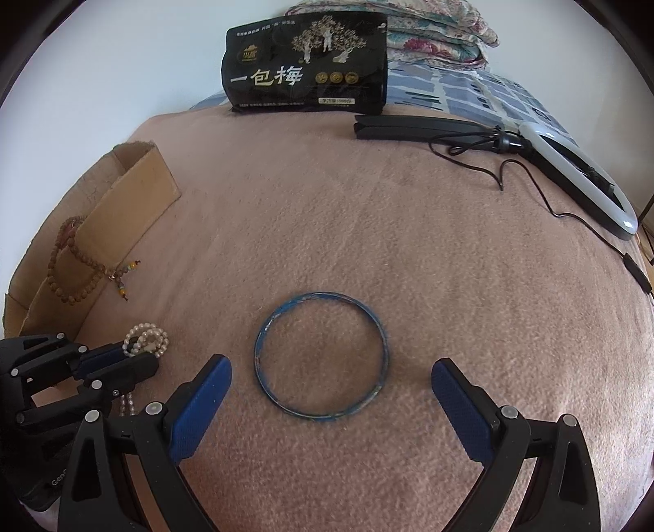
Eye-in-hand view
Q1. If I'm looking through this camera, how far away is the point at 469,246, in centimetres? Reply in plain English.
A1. The point at 469,246 sits 15.3 cm from the camera.

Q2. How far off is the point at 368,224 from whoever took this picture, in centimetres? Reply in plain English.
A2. Measured from the camera, the point at 368,224 is 16.9 cm away.

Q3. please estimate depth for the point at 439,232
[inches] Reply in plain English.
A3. Along the camera's viewing axis, the point at 439,232 is 6.3 in out.

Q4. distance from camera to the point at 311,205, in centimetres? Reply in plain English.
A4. The camera is separated from the point at 311,205 by 18.2 cm.

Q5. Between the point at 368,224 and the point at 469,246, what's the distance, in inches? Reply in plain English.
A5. The distance of the point at 368,224 from the point at 469,246 is about 2.9 in.

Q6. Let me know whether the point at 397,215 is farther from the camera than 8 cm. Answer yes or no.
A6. Yes.

